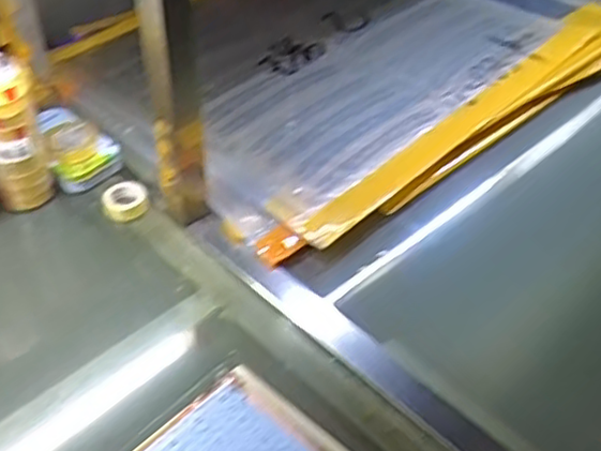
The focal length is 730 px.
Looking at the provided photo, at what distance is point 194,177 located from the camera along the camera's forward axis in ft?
2.060

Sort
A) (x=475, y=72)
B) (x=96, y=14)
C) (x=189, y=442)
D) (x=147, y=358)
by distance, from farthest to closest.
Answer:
(x=96, y=14) → (x=475, y=72) → (x=147, y=358) → (x=189, y=442)

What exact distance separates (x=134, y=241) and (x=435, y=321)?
0.336 m

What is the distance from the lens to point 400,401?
1.737ft

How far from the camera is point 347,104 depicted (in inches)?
29.35

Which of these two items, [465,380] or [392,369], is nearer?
[392,369]

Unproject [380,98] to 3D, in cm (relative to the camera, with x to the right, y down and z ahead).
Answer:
(8.2, -13.1, 76.1)

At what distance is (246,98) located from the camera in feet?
2.482

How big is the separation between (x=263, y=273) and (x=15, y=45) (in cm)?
35.7

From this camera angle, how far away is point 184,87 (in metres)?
0.559

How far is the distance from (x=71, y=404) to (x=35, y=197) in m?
0.227

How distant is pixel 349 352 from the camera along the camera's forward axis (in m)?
0.566

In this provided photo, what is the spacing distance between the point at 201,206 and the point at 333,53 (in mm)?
277

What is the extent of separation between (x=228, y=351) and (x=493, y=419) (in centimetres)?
20.2

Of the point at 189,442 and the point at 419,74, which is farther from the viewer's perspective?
the point at 419,74

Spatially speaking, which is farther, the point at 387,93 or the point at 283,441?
the point at 387,93

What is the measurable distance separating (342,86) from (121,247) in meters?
0.284

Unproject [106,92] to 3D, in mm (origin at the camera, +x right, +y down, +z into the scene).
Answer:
(-208, -142, 771)

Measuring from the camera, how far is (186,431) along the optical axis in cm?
49.0

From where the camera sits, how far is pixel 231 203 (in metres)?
0.656

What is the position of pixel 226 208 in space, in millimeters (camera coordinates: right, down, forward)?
(-67, -15, 654)

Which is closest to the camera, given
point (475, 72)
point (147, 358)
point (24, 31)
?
point (147, 358)

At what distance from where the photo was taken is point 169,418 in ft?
1.642
